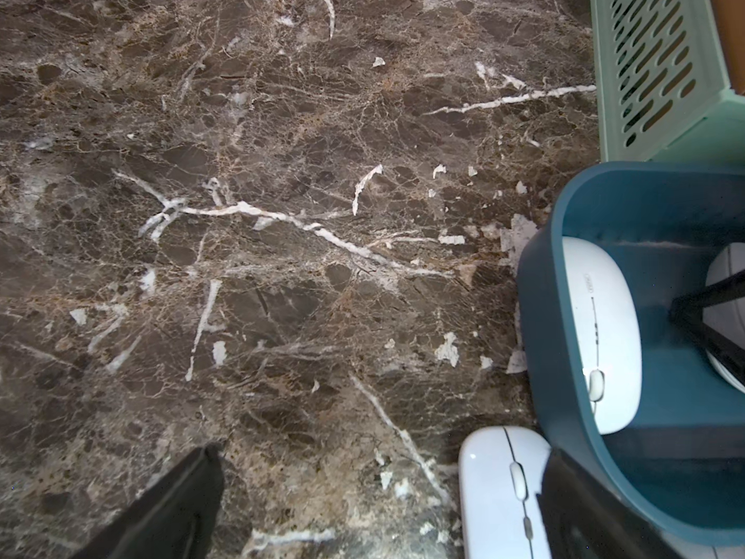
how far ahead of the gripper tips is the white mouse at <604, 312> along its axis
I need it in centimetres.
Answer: around 10.0 cm
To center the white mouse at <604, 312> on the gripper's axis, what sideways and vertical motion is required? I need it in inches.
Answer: 4.9 in to the right; 0.8 in down
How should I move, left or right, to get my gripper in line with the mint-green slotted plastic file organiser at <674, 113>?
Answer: right
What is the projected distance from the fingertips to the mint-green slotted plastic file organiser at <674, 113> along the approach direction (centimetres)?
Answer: around 16.5 cm
